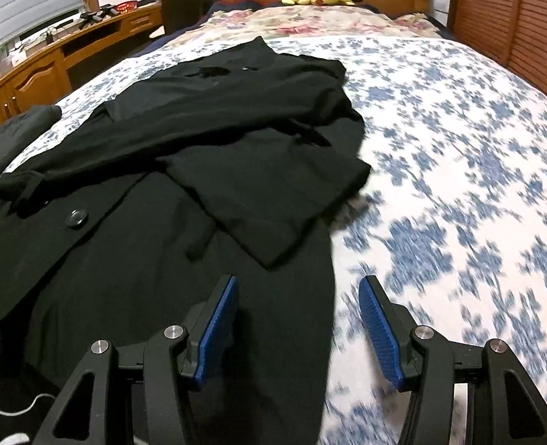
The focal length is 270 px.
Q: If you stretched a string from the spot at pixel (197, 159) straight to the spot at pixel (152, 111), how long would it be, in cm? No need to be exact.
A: The vector from the spot at pixel (197, 159) to the spot at pixel (152, 111) has a length of 12 cm.
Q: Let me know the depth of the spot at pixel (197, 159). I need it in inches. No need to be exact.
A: Seen from the camera, the spot at pixel (197, 159) lies at a depth of 9 in.
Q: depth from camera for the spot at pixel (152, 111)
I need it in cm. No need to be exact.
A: The camera is separated from the spot at pixel (152, 111) by 27 cm.
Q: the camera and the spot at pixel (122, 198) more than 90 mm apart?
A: Yes.
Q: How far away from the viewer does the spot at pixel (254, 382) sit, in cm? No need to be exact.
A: The depth of the spot at pixel (254, 382) is 11 cm.
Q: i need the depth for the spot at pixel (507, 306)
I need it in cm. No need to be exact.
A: The spot at pixel (507, 306) sits 12 cm from the camera.
